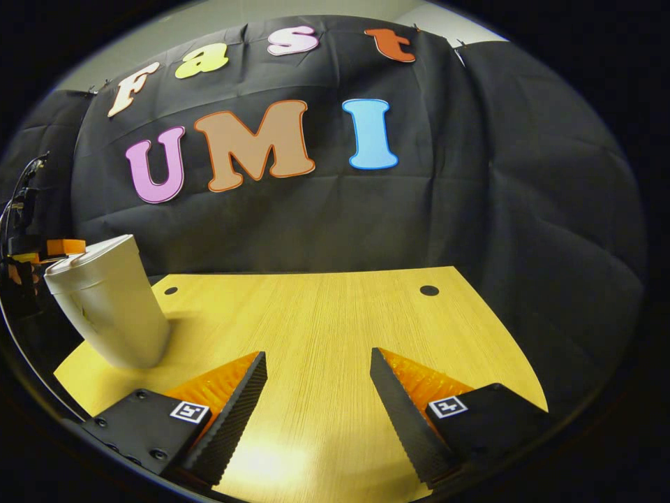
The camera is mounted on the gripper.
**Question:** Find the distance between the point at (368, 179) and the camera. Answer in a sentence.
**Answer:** The camera is separated from the point at (368, 179) by 66.1 centimeters.

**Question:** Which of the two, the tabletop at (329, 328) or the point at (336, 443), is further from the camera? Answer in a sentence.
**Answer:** When the tabletop at (329, 328) and the point at (336, 443) are compared by camera distance, the farther is the tabletop at (329, 328).

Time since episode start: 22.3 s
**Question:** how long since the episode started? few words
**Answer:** 22.3 s

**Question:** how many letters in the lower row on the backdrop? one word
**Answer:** Three

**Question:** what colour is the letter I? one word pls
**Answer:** Blue

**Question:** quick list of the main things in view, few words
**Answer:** Wooden table, whitish bin, cutout letters, dark curtain, gripper fingers

